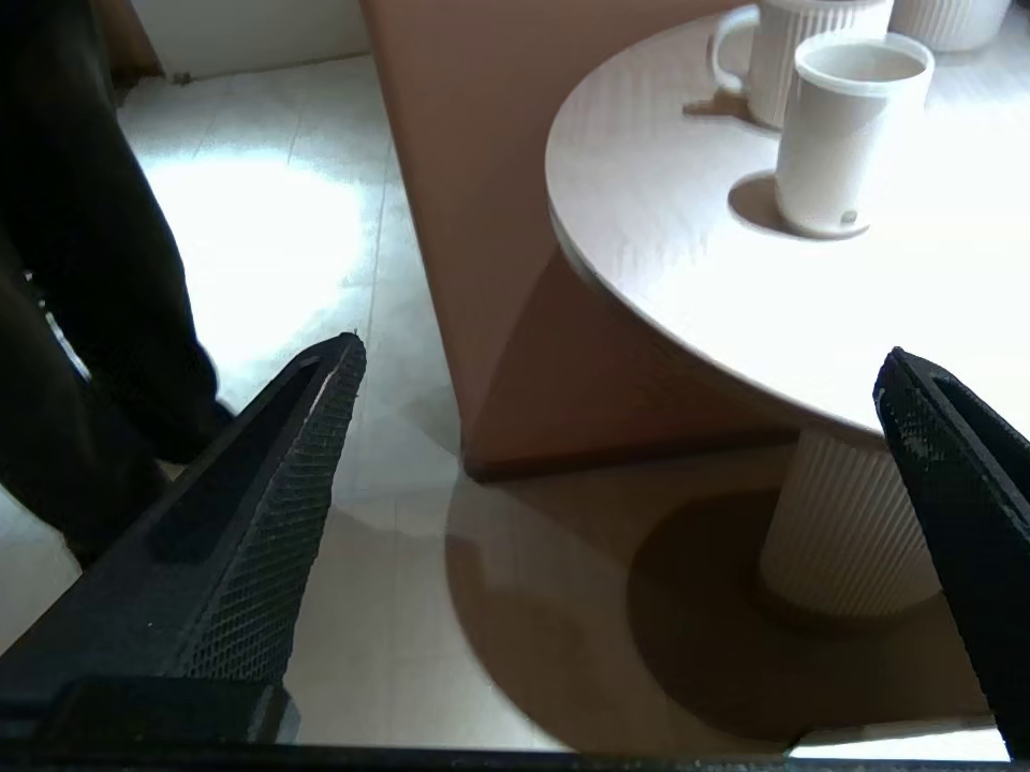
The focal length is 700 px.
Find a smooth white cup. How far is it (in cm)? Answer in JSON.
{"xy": [843, 119], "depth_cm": 39.1}
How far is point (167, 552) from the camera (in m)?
0.07
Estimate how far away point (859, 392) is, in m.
0.36
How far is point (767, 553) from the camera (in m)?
1.01
